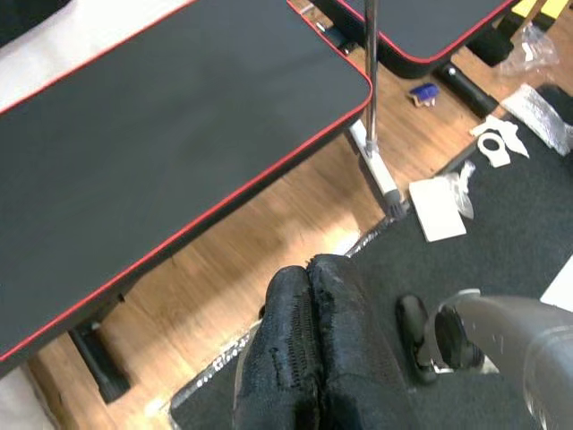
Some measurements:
**From the camera, how far is the wood floor at (x=269, y=233) (cm)? Round it.**
84

**what depth is the surface at (x=48, y=90) at
Use cm. Round it.**
42

**What is the Euclidean distance between the wood floor at (x=269, y=233) and the surface at (x=115, y=216) (cm)? Round it.**
49

